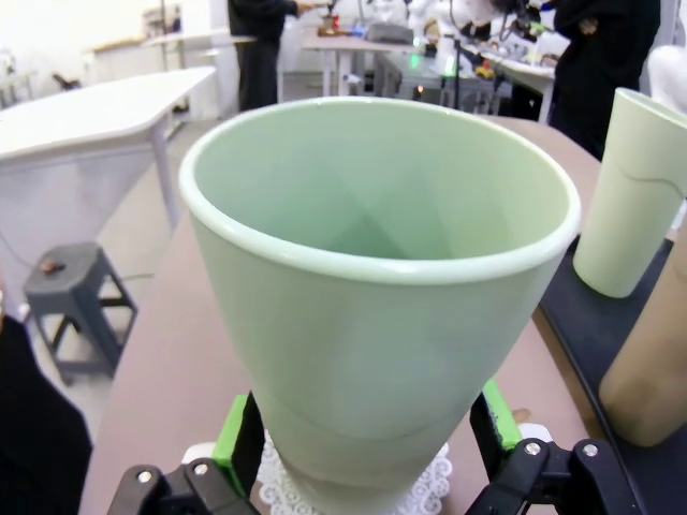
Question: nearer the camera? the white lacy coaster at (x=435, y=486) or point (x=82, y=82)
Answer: The white lacy coaster at (x=435, y=486)

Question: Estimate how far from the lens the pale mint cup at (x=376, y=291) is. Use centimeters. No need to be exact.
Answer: Approx. 5 centimetres

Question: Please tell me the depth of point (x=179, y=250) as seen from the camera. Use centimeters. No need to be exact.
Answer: Approx. 31 centimetres

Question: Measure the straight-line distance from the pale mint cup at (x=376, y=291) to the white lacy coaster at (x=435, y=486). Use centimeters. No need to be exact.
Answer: Approx. 16 centimetres

